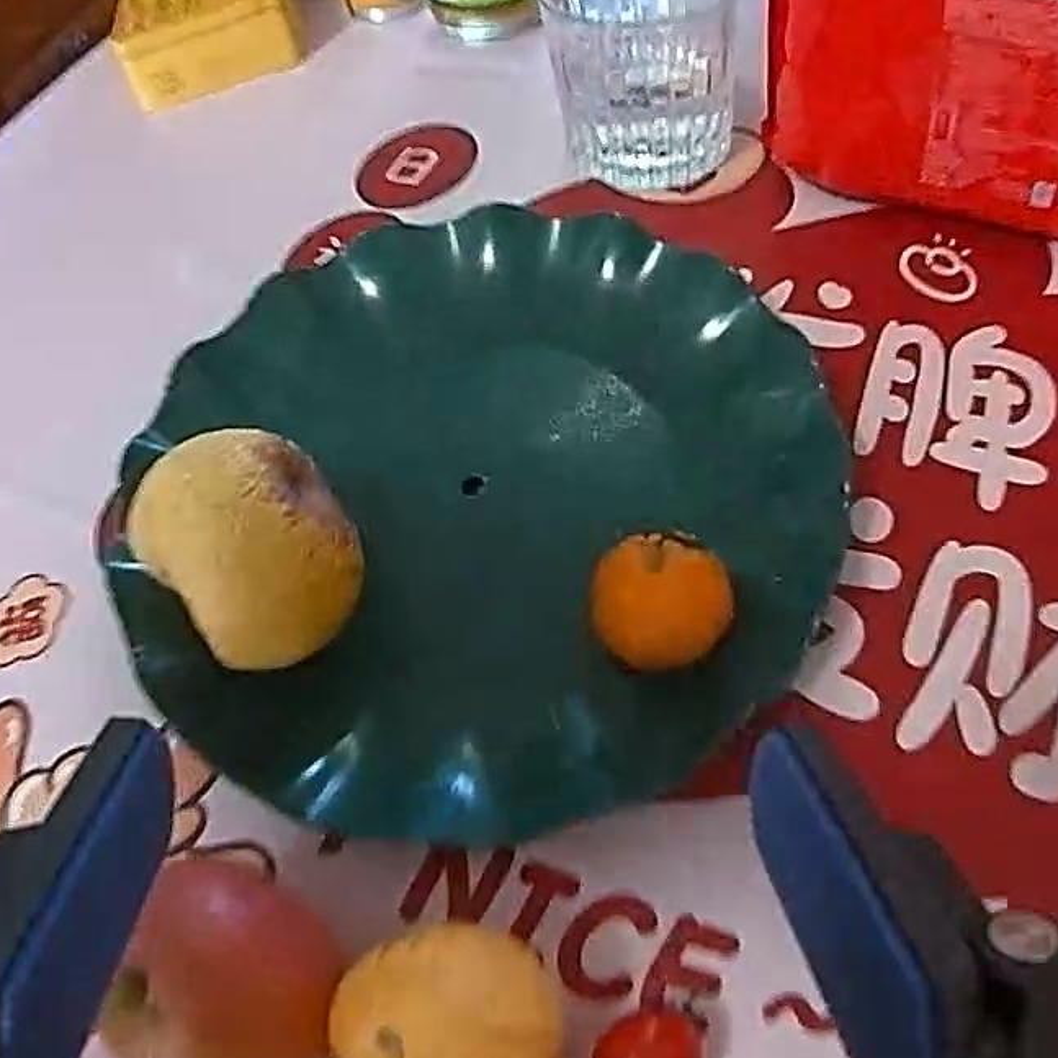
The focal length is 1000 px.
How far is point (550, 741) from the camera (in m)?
0.273
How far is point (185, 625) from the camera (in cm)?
30.3
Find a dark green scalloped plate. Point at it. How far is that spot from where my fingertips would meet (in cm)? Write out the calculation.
Where the fingertips would meet: at (470, 742), depth ≈ 12.9 cm
Dark green scalloped plate: at (507, 386), depth ≈ 35.3 cm
Ahead = object depth − fingertip depth = 35.3 − 12.9 = 22.4 cm
Right of the fingertips ≈ 1.5 cm
Down from the fingertips ≈ -6.5 cm
Distance = √(ahead² + right² + down²) = √(22.4² + 1.5² + (-6.5)²) = 23.4 cm
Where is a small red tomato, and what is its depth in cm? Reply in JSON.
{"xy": [653, 1050], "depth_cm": 20.9}
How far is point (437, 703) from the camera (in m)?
0.289
